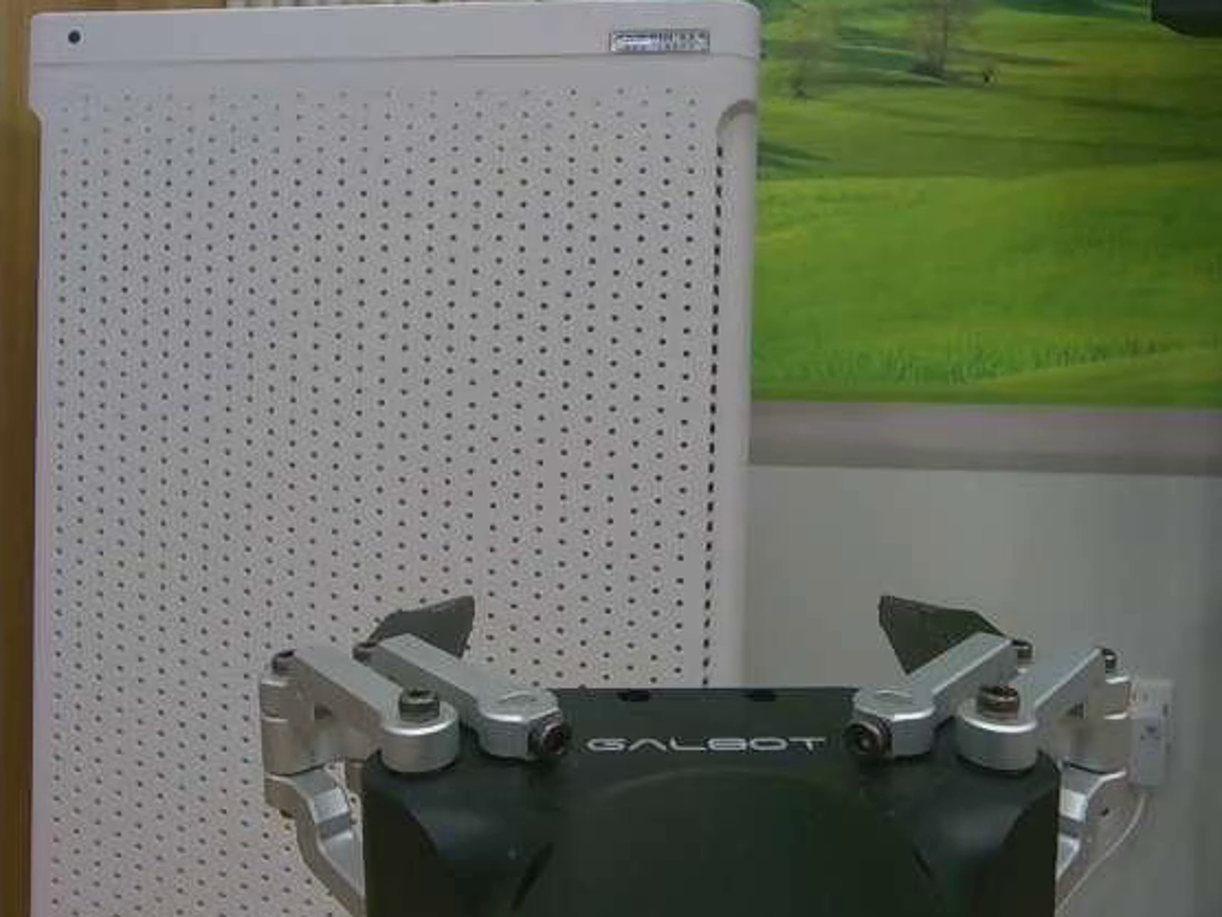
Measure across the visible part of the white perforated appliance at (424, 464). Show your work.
Actual size ≈ 53.0 cm
Edges: (39, 466), (744, 464)
Apparent size = √((744 − 39)² + (466 − 464)²) = 705 px
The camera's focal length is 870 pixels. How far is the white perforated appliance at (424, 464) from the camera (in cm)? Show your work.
Distance from the camera = focal length × actual size / apparent size = 870 × 53.0 / 705 = 65.4 cm
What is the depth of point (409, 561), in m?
0.624
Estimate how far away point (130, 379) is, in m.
0.640
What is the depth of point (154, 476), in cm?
64.1
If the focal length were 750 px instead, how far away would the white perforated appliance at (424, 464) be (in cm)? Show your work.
Distance from the camera = focal length × actual size / apparent size = 750 × 53.0 / 705 = 56.4 cm
